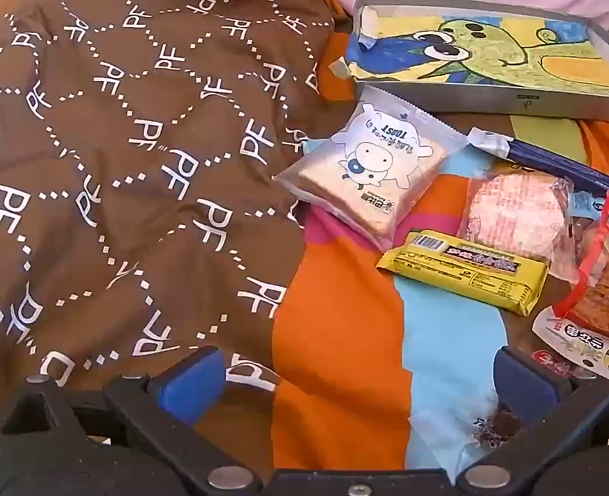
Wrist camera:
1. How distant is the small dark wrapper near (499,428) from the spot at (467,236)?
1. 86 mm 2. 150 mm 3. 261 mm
2
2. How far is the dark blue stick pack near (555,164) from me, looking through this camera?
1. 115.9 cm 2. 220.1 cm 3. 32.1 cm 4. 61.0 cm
3
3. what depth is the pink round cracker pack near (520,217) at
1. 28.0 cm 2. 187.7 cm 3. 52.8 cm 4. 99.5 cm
1
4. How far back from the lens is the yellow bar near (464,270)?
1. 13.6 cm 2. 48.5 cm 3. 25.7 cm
3
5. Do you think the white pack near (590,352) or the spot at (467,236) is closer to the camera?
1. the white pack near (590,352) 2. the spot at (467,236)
1
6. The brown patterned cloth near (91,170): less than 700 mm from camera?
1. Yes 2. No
1
